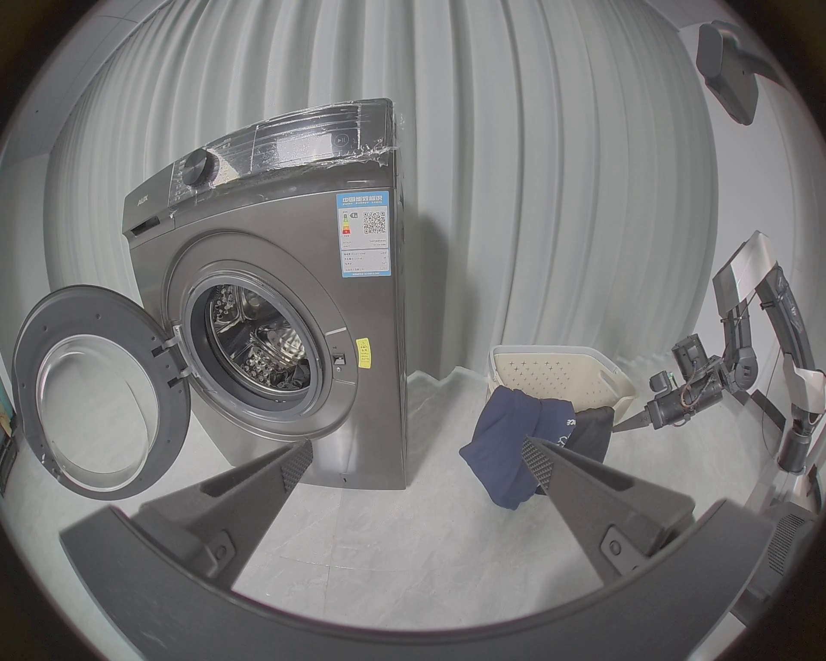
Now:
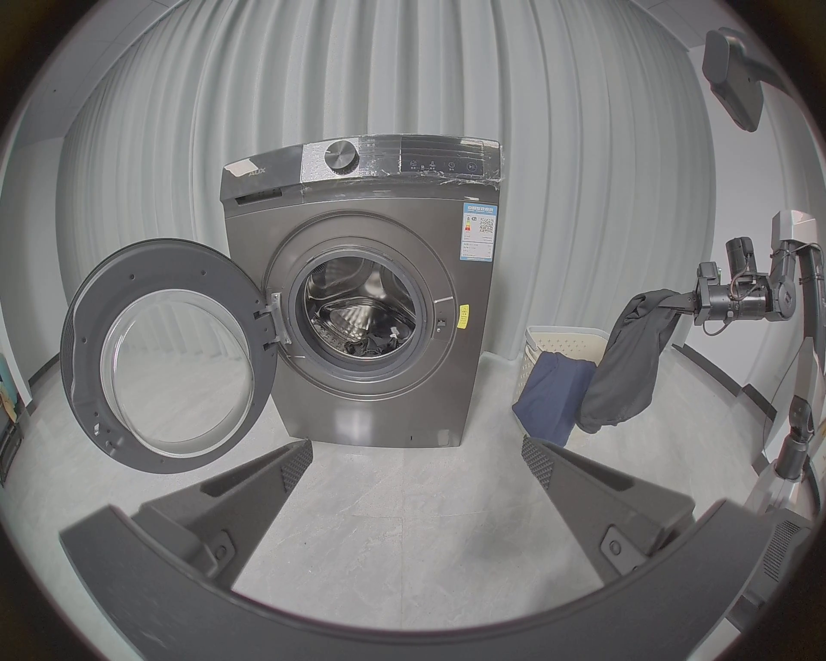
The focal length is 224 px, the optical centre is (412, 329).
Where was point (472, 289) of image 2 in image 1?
[368, 316]
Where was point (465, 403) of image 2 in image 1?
[397, 450]
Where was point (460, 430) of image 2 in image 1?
[400, 475]
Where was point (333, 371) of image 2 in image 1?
[246, 408]
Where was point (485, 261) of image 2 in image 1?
[380, 275]
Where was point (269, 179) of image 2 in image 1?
[150, 205]
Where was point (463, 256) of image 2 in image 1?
[347, 272]
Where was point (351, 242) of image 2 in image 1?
[222, 267]
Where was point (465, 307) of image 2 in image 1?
[363, 342]
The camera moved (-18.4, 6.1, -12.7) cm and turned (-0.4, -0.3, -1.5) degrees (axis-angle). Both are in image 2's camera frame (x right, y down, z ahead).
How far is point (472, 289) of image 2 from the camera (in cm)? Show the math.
Match in image 1: (368, 316)
Lens distortion: small
Without the rotation = (368, 316) rotated by (0.4, 0.3, 1.5) degrees = (370, 313)
Disparity in x = 370 - 472 = -102 px
Pixels from centre = 370 - 412 = -42 px
Depth = (focal length · move right - pixels from centre · move ahead) / disparity = (224 · (-18.4) - (-42) · (-12.7)) / (-102) = (-4121.6 - 533.4) / (-102) = -4655 / (-102) = 45.6 cm
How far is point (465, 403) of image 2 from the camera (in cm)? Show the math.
Match in image 1: (397, 450)
Lens distortion: too large to triangulate
Depth ≈ 58.9 cm
